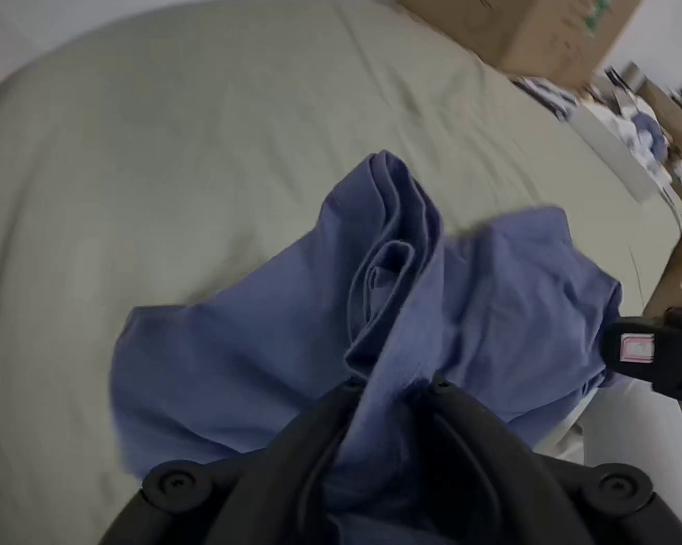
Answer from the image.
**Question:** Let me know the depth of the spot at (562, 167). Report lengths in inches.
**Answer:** About 14.4 in

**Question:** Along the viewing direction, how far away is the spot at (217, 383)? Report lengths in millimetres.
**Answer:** About 163 mm

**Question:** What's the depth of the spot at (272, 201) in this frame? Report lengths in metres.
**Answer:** About 0.250 m

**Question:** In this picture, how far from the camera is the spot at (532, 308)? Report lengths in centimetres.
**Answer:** About 20.0 cm

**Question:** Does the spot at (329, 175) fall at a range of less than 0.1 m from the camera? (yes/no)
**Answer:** No

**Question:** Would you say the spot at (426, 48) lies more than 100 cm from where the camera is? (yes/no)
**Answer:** No

